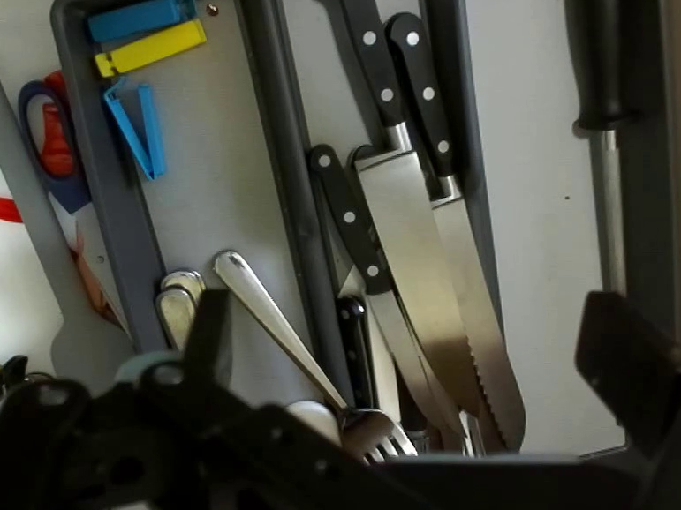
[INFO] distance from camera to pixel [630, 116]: 412 millimetres
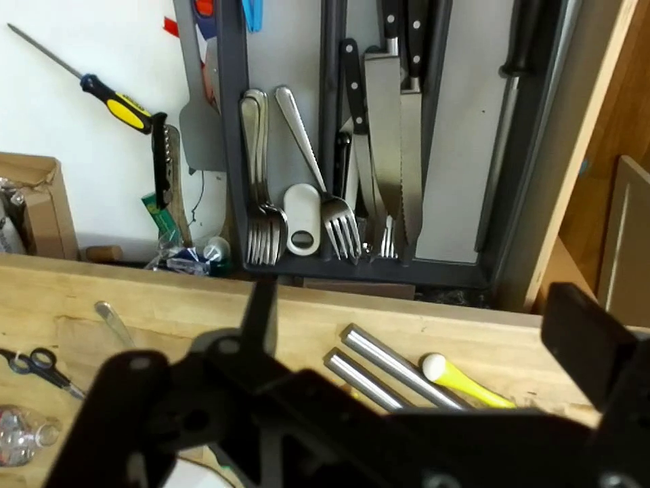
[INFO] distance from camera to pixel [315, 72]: 563 millimetres
